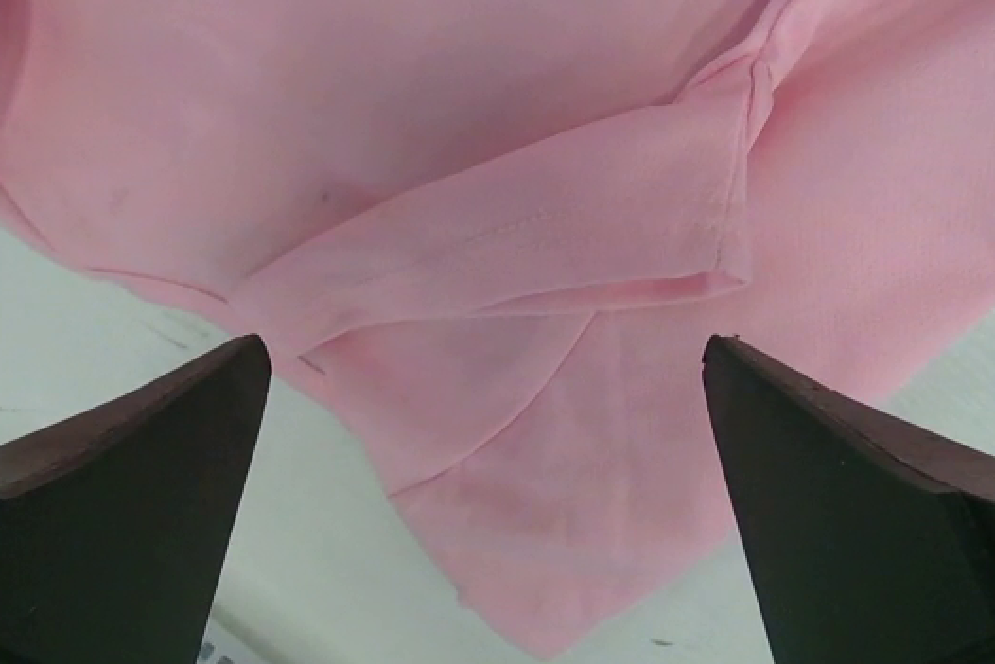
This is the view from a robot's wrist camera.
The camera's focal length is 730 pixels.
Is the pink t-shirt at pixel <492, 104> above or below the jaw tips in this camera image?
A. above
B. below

A.

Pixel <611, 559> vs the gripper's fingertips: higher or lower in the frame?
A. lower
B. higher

A.

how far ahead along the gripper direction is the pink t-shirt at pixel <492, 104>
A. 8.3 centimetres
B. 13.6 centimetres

A.

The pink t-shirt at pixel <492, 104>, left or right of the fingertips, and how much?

0.7 centimetres right

